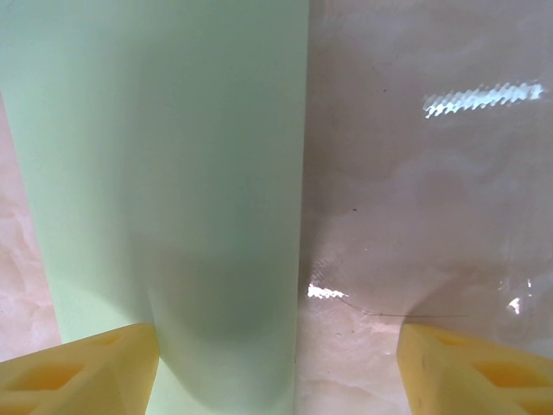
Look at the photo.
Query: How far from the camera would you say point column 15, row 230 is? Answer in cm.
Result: about 10.6 cm
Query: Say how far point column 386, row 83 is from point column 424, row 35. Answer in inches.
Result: about 0.4 in
